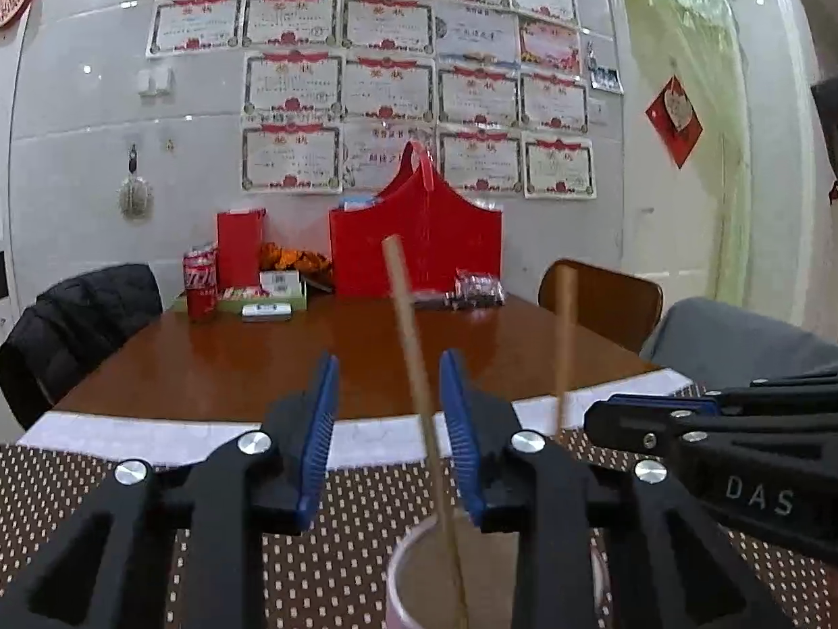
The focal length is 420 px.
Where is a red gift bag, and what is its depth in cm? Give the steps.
Position in the image: (448, 236)
Edges: (329, 225), (500, 210)
Size in the image = sqrt((500 - 329)^2 + (225 - 210)^2) = 172 px
Actual size ≈ 41.5 cm
Depth = focal length * actual size / size in the image = 420 * 41.5 / 172 = 101.3 cm
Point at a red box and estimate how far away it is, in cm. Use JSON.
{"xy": [238, 226], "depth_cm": 94.0}
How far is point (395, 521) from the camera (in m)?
0.27
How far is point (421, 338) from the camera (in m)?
0.69
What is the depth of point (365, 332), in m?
0.71
